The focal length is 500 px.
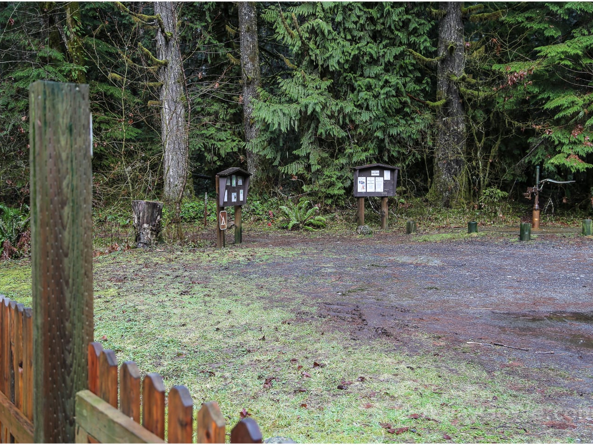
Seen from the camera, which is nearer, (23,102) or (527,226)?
(527,226)

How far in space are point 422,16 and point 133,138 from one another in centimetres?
1060

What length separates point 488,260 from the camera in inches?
355

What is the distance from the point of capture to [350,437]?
2.97 meters

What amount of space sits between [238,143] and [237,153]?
1.00m

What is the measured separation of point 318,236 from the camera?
12.9 metres

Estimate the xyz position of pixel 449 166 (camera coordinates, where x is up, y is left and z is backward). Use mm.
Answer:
(1812, -4954, -16260)

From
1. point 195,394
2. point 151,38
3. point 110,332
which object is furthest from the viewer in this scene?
point 151,38

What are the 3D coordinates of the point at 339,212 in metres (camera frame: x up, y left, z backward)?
(0.34, -1.38, -16.13)

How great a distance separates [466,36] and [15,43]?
51.7ft

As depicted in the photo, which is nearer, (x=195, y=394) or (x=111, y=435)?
(x=111, y=435)

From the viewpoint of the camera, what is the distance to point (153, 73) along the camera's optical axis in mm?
14447

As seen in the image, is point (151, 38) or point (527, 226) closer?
point (527, 226)

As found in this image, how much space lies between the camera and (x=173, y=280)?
7328 millimetres

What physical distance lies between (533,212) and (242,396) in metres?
11.7

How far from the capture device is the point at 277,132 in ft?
53.8

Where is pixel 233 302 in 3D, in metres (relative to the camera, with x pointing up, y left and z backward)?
(-0.97, 0.76, -6.05)

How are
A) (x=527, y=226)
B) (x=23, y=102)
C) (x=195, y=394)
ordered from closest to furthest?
(x=195, y=394)
(x=527, y=226)
(x=23, y=102)

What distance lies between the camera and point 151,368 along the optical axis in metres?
4.00

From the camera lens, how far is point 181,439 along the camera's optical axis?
1.60m

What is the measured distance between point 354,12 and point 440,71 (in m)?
3.35

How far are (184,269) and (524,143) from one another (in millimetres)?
13350

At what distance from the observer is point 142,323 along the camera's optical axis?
5.21 m
